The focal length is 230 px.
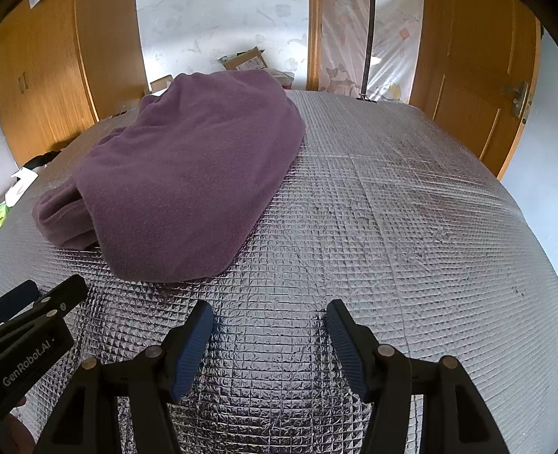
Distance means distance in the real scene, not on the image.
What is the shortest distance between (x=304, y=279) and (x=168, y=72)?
145.8cm

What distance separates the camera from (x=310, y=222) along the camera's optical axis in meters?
0.18

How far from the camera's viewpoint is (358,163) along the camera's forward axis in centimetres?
24.3

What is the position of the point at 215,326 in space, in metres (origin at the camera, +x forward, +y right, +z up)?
(0.119, -0.035, -0.055)

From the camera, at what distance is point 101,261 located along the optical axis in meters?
0.14

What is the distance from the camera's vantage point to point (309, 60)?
1045mm

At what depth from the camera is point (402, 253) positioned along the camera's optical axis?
0.16 m

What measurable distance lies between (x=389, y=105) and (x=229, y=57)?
988mm

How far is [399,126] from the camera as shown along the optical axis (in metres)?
0.36

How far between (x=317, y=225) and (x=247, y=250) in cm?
5.6

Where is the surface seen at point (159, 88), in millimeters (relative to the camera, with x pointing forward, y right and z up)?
(1044, -671, 812)

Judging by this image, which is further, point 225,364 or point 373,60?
point 373,60

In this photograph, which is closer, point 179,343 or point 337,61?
point 179,343

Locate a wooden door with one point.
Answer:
[474, 61]

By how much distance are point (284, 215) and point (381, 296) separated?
9.4 centimetres

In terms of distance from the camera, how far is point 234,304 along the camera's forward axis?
129 millimetres

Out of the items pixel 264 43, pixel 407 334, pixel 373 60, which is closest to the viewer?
pixel 407 334

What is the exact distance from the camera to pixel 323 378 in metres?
0.10
